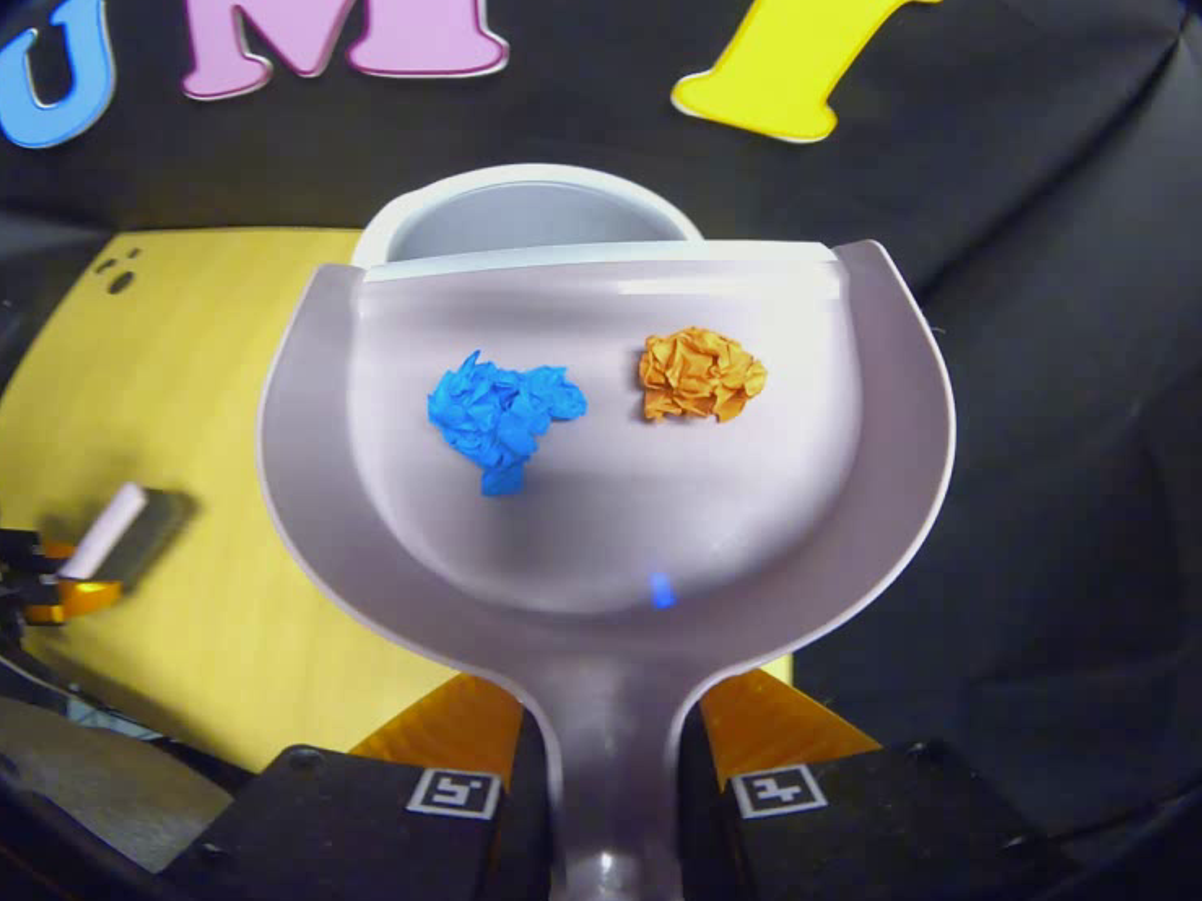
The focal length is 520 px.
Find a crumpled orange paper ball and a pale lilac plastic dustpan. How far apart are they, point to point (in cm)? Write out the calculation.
Crumpled orange paper ball: pixel (698, 374), depth: about 16.6 cm
Pale lilac plastic dustpan: pixel (605, 470), depth: about 16.8 cm
Offset across the image: about 4.6 cm
Depth offset = 16.8 - 16.6 = 0.2 cm
Straight-line distance = sqrt(offset across the image^2 + depth offset^2) = sqrt(4.6^2 + 0.2^2) = 4.6 cm
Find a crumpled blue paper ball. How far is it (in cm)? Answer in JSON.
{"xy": [505, 412], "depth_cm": 17.0}
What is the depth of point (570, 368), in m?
0.178
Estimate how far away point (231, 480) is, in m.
0.391
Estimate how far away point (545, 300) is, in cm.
17.9
